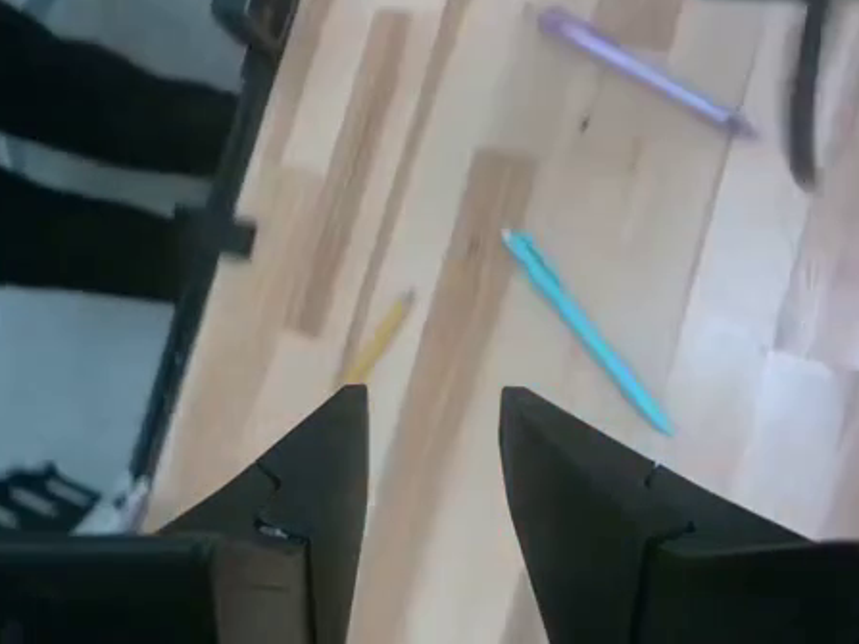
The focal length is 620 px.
Input: how much further forward from the fingertips to the teal pen at 517,241
A: 13.1 cm
B: 24.8 cm
C: 47.0 cm
D: 6.9 cm
Output: B: 24.8 cm
Input: Which way and how far, on each of its three axes, should the hand travel to reach the translucent purple pen at 560,22?
A: 9.8 cm right; 8.2 cm down; 30.3 cm forward
B: 9.8 cm left; 8.2 cm down; 30.3 cm forward
C: 9.8 cm right; 8.2 cm up; 30.3 cm forward
D: 9.8 cm left; 8.2 cm up; 30.3 cm forward
Output: C: 9.8 cm right; 8.2 cm up; 30.3 cm forward
Input: Is the gripper to the left of the yellow pencil in the image?
A: Yes
B: No
Output: B: No
Input: Is the target, the teal pen at 517,241, left or right of where the fingers are?
A: left
B: right
Output: B: right
Input: Distance the end effector must still advance to draw level with the yellow pencil?
A: 12.0 cm
B: 24.2 cm
Output: B: 24.2 cm
